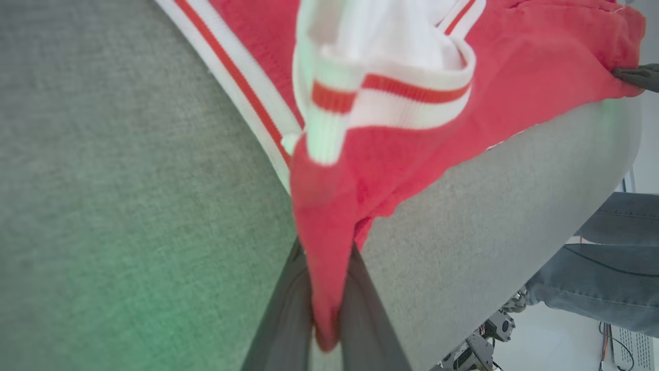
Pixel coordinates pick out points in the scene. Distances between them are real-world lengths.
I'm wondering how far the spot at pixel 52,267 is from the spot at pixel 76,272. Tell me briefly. Around 8 millimeters.
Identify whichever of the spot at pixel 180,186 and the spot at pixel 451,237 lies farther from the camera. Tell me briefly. The spot at pixel 451,237.
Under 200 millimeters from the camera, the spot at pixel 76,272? Yes.
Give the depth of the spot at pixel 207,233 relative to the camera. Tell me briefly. 101 millimeters.
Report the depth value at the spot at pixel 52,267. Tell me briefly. Looks like 83 millimeters.
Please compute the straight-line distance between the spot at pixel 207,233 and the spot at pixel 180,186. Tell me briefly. approx 21 millimeters
